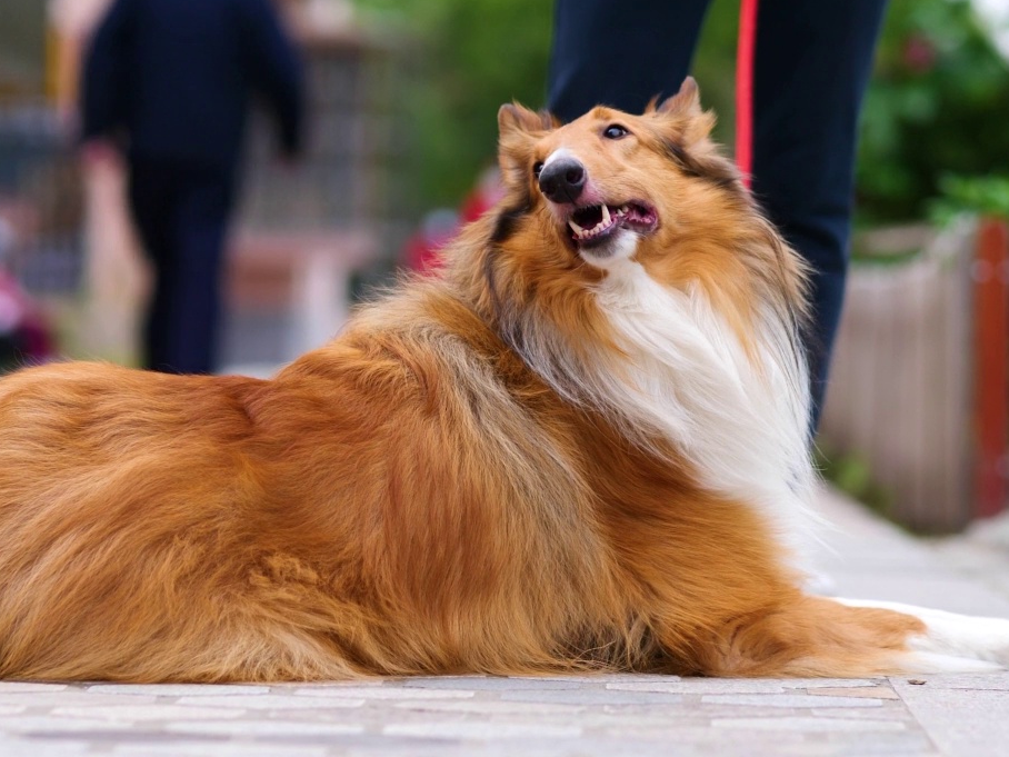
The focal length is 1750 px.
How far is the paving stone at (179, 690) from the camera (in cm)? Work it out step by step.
Endpoints: (86, 689), (272, 690)
Actual span ≈ 31.2 cm
Span in pixels = √((272 - 86)² + (690 - 689)²) = 186 px
Distance = focal length × actual span / span in pixels = 1750 × 31.2 / 186 = 293.5 cm
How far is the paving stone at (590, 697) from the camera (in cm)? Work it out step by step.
Endpoints: (499, 697), (682, 697)
Actual span ≈ 30.8 cm
Span in pixels = 682 - 499 = 183 px
Distance = focal length × actual span / span in pixels = 1750 × 30.8 / 183 = 294.5 cm
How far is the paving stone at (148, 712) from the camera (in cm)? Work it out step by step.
Endpoints: (51, 713), (244, 713)
Actual span ≈ 30.1 cm
Span in pixels = 244 - 51 = 193 px
Distance = focal length × actual span / span in pixels = 1750 × 30.1 / 193 = 272.9 cm
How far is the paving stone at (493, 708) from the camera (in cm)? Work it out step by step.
Endpoints: (400, 705), (576, 712)
Actual span ≈ 28.6 cm
Span in pixels = √((576 - 400)² + (712 - 705)²) = 176 px
Distance = focal length × actual span / span in pixels = 1750 × 28.6 / 176 = 284.4 cm
